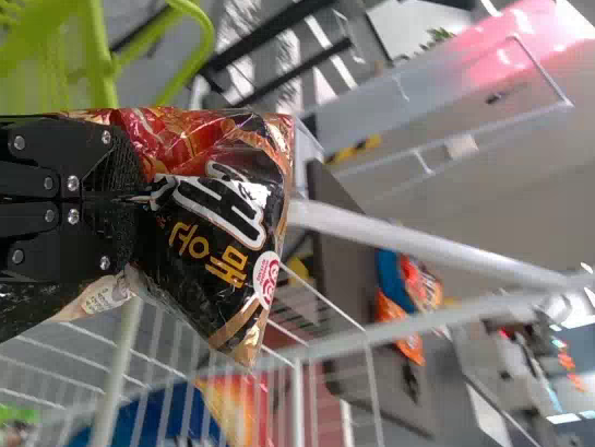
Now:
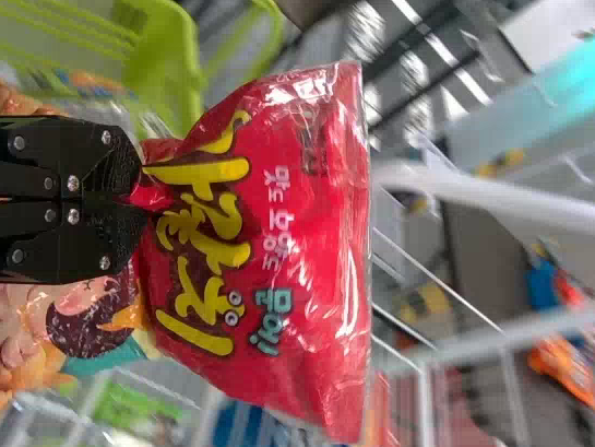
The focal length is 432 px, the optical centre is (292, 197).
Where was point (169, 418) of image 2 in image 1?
[25, 422]
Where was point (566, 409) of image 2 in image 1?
[399, 367]
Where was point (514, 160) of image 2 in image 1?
[372, 142]
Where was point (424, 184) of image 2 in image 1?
[320, 223]
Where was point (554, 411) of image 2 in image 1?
[390, 370]
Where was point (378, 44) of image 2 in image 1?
[255, 12]
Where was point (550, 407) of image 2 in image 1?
[388, 367]
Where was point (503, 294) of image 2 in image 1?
[358, 272]
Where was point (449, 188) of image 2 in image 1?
[341, 227]
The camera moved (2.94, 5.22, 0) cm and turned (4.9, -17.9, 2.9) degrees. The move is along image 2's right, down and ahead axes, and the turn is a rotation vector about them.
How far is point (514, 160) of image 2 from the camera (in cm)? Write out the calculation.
In image 1: (372, 142)
Lens distortion: small
Without the rotation = (372, 142) rotated by (-4.9, 17.9, -2.9) degrees = (522, 167)
Shift in x = 522 - 514 = 8 px, too small to triangulate
Depth ≈ 203.7 cm
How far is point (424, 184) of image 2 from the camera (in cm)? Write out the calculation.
In image 1: (320, 223)
Lens distortion: small
Without the rotation = (320, 223) rotated by (-4.9, 17.9, -2.9) degrees = (467, 259)
Shift in y = 259 - 184 = 75 px
Pixels from centre = 259 - 197 = 62 px
Depth = (focal length * move down - pixels from centre * move ahead) / shift = (432 * 5.22 - 62 * 0) / 75 = (2255.04 - 0) / 75 = 2255.04 / 75 = 30.1 cm
